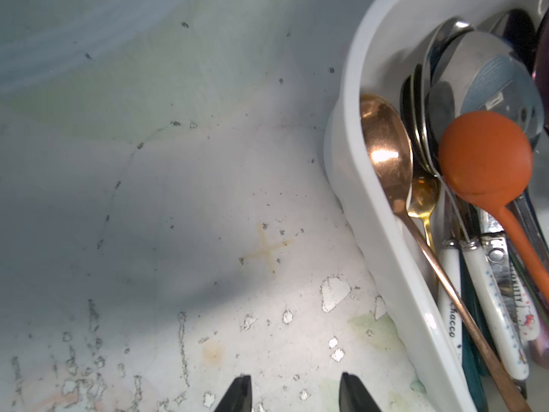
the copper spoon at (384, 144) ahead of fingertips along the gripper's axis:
2.5in
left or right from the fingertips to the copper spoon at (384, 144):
right
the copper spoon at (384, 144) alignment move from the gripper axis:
1.6in to the right; 2.6in up
